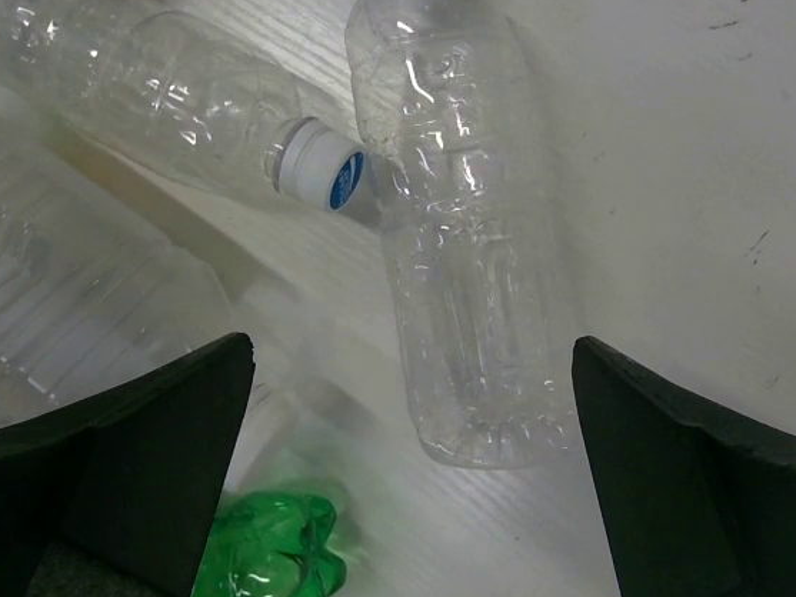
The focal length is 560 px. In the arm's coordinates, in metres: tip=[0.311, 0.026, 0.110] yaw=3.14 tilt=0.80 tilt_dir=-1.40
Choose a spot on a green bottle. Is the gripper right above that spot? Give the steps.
Green bottle: pixel (267, 569)
Where the gripper would land: (456, 304)
Error right in the image: about -0.070 m
Error up in the image: about -0.103 m
Image right, in the arm's axes = (cos(yaw), sin(yaw)) = (cos(3.14), sin(3.14)) = (-1.000, 0.002)
Image up, in the arm's axes = (-sin(yaw), cos(yaw)) = (-0.002, -1.000)
Move = error right * image right + error up * image up = -0.070 * (-1.000, 0.002) + (-0.103) * (-0.002, -1.000) = (0.070, 0.103) m
New position = tip + move = (0.311, 0.026) + (0.070, 0.103) = (0.381, 0.129) m
Length of the move = sqrt(0.070^2 + 0.103^2) = 0.125 m
Lined up (within 0.02 m)? 0.125 >= 0.02, so no
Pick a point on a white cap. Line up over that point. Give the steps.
White cap: pixel (322, 164)
Where the gripper would land: (456, 304)
Error right in the image: about -0.046 m
Error up in the image: about 0.055 m
Image right, in the arm's axes = (cos(yaw), sin(yaw)) = (cos(3.14), sin(3.14)) = (-1.000, 0.002)
Image up, in the arm's axes = (-sin(yaw), cos(yaw)) = (-0.002, -1.000)
Move = error right * image right + error up * image up = -0.046 * (-1.000, 0.002) + 0.055 * (-0.002, -1.000) = (0.046, -0.055) m
New position = tip + move = (0.311, 0.026) + (0.046, -0.055) = (0.357, -0.029) m
Length of the move = sqrt(0.046^2 + (-0.055)^2) = 0.072 m
Lined up before the move (within 0.02 m)? 0.072 >= 0.02, so no
